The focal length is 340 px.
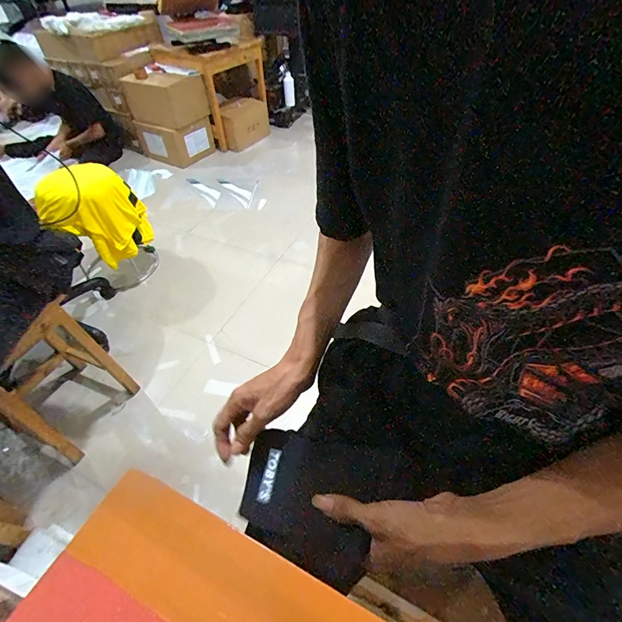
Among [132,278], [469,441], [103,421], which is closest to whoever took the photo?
[469,441]

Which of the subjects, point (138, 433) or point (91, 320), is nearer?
point (138, 433)

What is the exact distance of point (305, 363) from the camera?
38.0 cm

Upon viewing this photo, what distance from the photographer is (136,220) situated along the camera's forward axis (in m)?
1.574

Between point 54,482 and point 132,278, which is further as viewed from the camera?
point 132,278

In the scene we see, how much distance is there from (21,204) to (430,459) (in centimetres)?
100.0

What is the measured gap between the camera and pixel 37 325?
0.929 metres

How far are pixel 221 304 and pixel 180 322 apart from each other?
0.198 meters

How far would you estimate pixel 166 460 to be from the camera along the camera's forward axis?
1161mm

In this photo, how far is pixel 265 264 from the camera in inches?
68.62

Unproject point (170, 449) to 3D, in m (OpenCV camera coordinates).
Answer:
(-0.487, 0.480, 1.185)

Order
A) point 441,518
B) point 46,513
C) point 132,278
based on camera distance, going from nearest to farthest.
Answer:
point 441,518 → point 46,513 → point 132,278

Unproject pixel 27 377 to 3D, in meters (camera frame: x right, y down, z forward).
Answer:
(-1.019, 0.239, 1.233)

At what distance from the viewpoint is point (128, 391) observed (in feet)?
4.270

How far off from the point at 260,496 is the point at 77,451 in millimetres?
1135

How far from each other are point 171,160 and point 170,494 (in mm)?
2768

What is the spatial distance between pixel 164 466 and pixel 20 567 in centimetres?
40.4

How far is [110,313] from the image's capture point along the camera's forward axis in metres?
1.600

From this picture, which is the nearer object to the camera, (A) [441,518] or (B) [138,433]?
(A) [441,518]

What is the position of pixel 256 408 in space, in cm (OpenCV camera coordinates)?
(-6.0, 10.6, 37.3)

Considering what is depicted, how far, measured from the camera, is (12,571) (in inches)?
35.38

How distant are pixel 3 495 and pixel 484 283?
1471 millimetres

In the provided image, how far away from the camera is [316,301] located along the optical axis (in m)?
0.401
